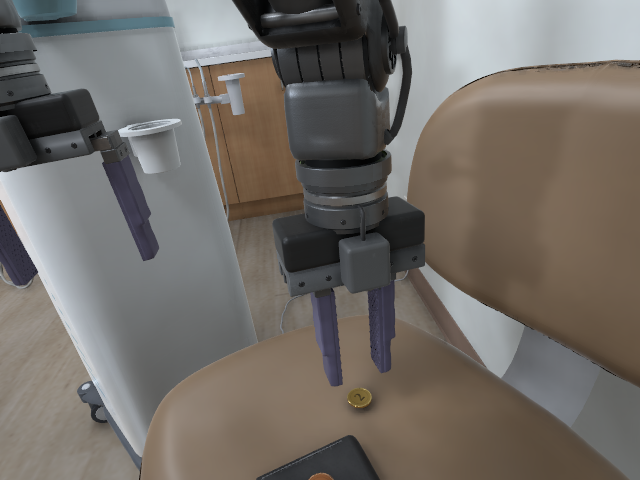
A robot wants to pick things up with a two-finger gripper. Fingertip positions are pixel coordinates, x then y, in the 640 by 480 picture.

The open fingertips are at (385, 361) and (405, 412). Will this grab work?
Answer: No

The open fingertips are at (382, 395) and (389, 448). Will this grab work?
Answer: No

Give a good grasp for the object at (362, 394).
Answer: [[336, 402], [382, 399]]

